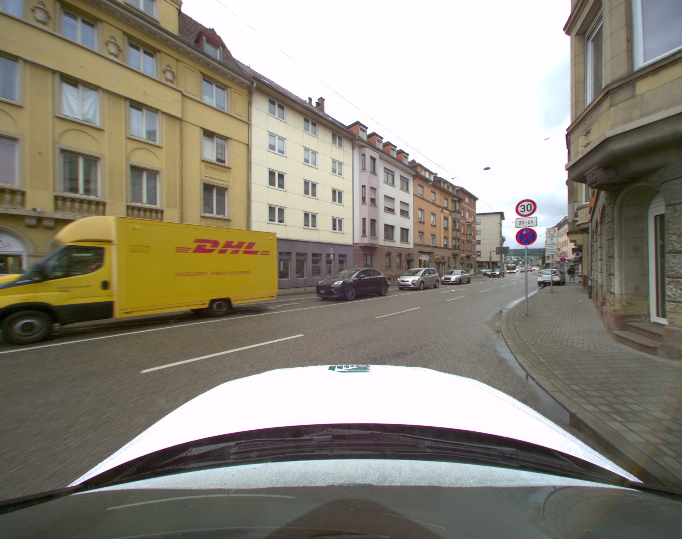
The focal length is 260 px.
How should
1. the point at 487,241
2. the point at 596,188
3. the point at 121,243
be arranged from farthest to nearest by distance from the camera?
1. the point at 487,241
2. the point at 121,243
3. the point at 596,188

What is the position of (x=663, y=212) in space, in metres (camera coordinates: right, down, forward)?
(5.21, -0.89, 4.18)

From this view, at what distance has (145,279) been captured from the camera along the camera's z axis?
659cm

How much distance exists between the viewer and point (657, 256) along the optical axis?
4.33 metres

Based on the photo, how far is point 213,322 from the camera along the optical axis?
7381 millimetres

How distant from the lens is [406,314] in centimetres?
876

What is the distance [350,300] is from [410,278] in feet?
24.4

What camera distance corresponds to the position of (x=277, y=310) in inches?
374

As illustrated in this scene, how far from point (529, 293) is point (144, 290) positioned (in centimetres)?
1924

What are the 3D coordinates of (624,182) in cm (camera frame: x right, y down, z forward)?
(523, -159, 479)

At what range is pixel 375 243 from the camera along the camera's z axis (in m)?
26.7

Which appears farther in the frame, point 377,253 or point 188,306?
point 377,253

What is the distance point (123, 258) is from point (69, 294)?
4.01 ft

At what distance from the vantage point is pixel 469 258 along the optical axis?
51.4 m

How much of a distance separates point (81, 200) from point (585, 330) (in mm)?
18721

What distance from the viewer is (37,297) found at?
5.30 metres

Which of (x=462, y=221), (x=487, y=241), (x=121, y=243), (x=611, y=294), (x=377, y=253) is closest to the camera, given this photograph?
(x=611, y=294)

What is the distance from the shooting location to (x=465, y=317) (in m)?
8.55

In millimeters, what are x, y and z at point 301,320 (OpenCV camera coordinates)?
(-1341, 1556, 7732)

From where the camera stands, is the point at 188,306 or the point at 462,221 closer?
the point at 188,306

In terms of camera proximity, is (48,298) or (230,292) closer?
(48,298)

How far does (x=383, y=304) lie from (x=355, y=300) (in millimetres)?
1914

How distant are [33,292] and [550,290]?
2366 cm
